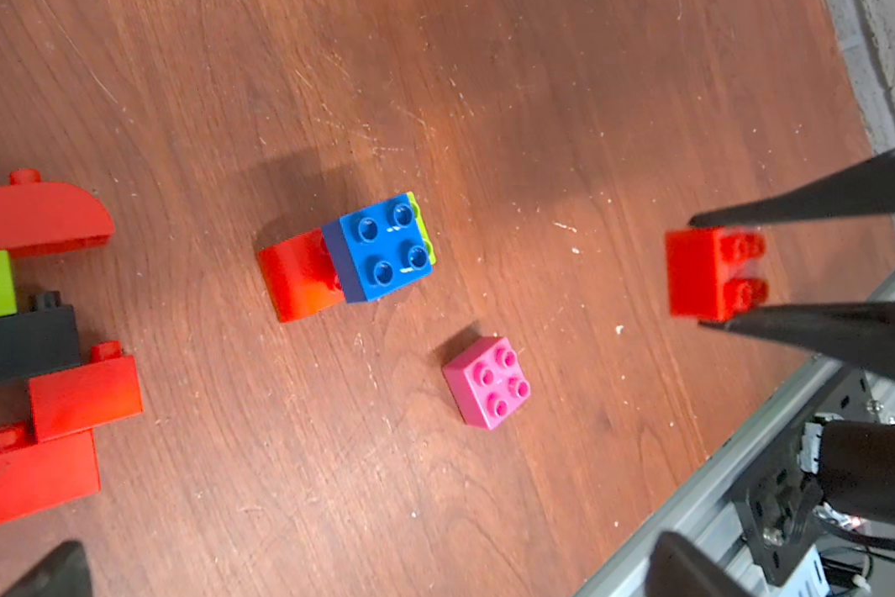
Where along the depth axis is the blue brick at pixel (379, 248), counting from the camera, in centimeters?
21.3 cm.
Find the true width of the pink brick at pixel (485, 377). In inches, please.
1.4 in.
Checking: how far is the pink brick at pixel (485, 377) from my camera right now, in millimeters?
276 mm.
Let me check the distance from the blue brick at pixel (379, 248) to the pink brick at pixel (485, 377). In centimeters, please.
10.2 cm.
